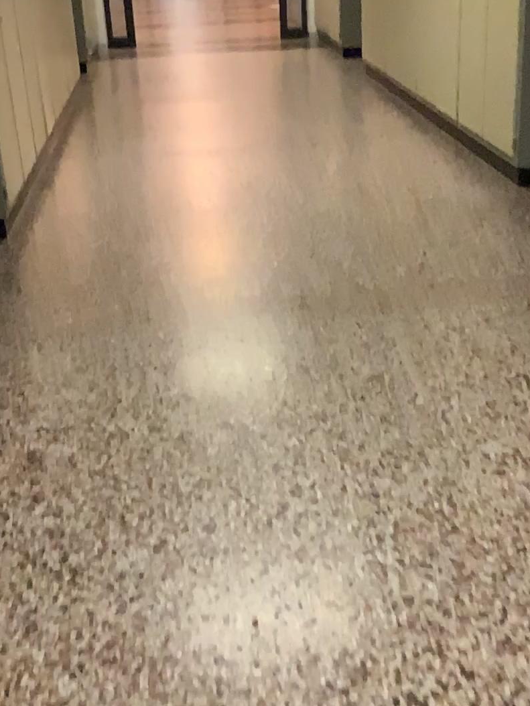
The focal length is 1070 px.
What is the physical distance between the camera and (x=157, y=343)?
3.81 meters

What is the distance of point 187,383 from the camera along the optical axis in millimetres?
3473

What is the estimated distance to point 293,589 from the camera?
2.37 m

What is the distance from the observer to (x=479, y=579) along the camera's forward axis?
2.37 meters

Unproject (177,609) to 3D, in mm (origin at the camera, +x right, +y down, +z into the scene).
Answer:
(-191, 564, 2318)

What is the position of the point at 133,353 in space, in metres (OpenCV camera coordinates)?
(-0.46, 0.00, 3.73)

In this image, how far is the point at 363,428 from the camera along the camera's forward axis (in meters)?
3.12

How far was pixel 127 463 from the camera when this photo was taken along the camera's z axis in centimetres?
298

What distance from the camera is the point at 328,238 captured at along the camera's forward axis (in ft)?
16.1

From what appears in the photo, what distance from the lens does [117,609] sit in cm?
233

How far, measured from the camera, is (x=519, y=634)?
2174 mm
